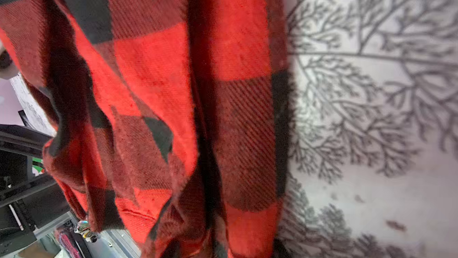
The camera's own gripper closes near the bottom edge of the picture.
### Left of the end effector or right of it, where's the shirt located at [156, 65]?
left

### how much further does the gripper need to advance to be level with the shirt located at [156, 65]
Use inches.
0.2

